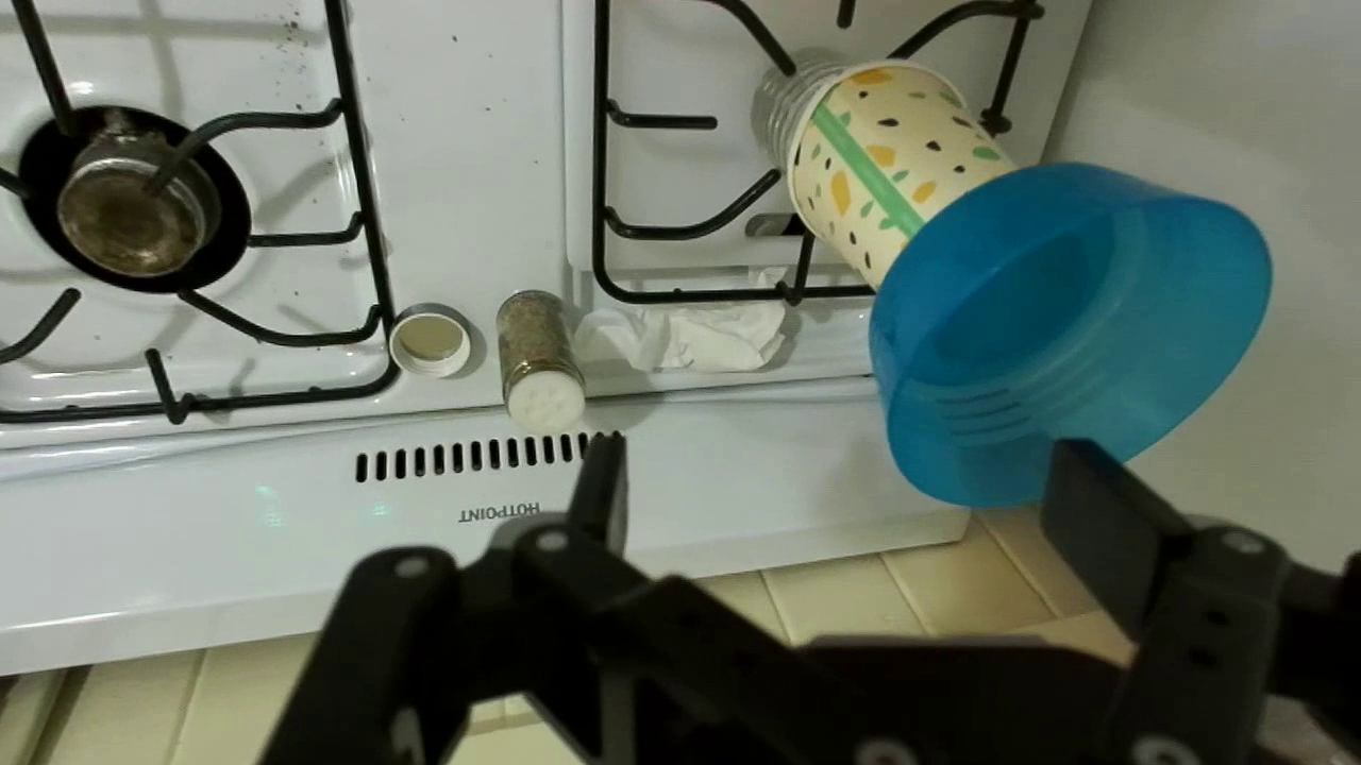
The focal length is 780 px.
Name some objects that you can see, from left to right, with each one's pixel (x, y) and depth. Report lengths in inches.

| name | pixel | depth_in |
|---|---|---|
| white gas stove | [201, 453] | 18.0 |
| white round lid | [432, 340] | 18.1 |
| spice jar | [542, 383] | 15.5 |
| white round lid | [548, 402] | 15.8 |
| crumpled white paper | [742, 336] | 19.7 |
| patterned paper cup | [869, 153] | 11.7 |
| blue plastic bowl | [1044, 305] | 11.3 |

